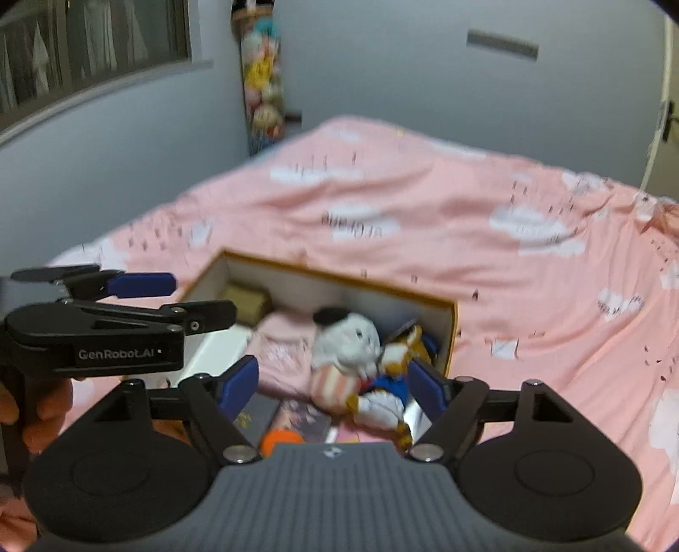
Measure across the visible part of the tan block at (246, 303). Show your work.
True span ≈ 4.8 cm
Opposite edges: (241, 323), (250, 288)
Span in pixels = √((250 - 241)² + (323 - 288)²) = 36 px
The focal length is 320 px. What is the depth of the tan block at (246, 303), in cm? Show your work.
Depth = focal length · true span / span in pixels = 320 · 4.8 / 36 = 42.7 cm
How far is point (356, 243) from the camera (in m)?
0.533
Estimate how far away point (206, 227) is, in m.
0.535
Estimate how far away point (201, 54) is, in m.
1.287
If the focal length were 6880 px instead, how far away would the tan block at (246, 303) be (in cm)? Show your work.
Depth = focal length · true span / span in pixels = 6880 · 4.8 / 36 = 917.3 cm
